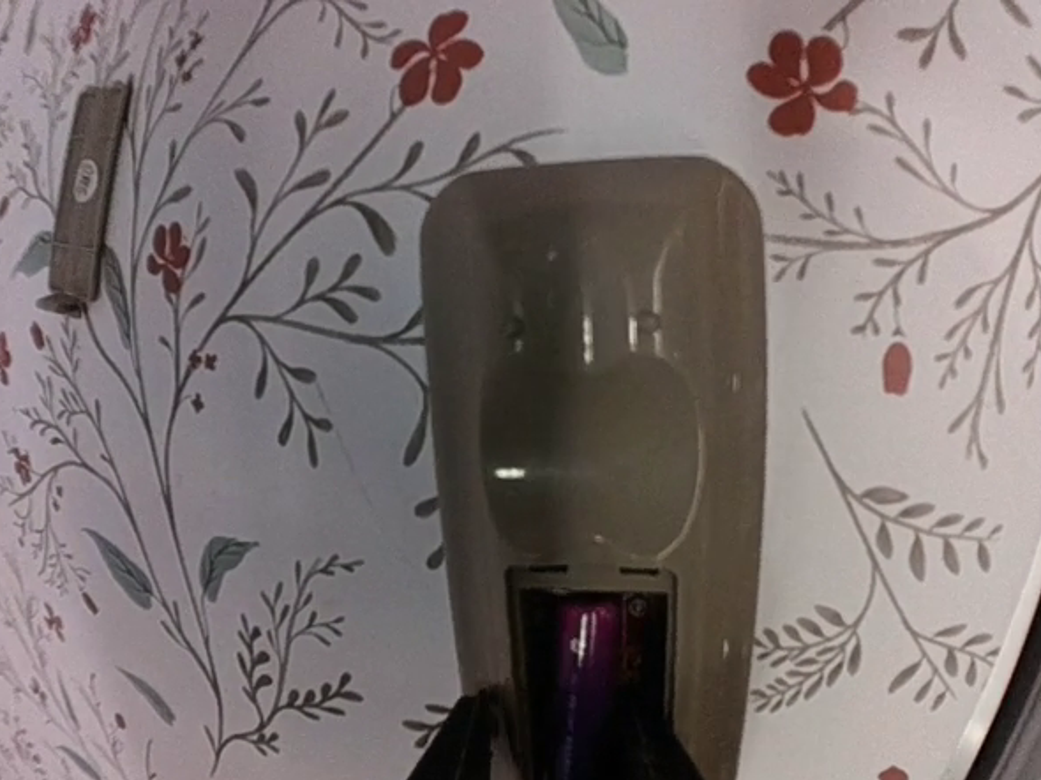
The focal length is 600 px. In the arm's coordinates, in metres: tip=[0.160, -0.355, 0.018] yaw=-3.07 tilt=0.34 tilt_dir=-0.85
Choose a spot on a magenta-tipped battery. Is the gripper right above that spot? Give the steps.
Magenta-tipped battery: pixel (588, 625)
Where the gripper would land: (556, 720)
Error right in the picture ≈ 0.007 m
Error up in the picture ≈ 0.025 m
Picture right, in the arm's axes = (cos(yaw), sin(yaw)) = (cos(-3.07), sin(-3.07)) = (-0.997, -0.072)
Picture up, in the arm's axes = (-sin(yaw), cos(yaw)) = (0.072, -0.997)
Move = error right × picture right + error up × picture up = 0.007 × (-0.997, -0.072) + 0.025 × (0.072, -0.997) = (-0.005, -0.025) m
Goal = tip + move = (0.160, -0.355) + (-0.005, -0.025) = (0.155, -0.380) m
Length of the move = √((-0.005)² + (-0.025)²) = 0.025 m
Lined up (within 0.02 m)? 0.025 ≥ 0.02, so no
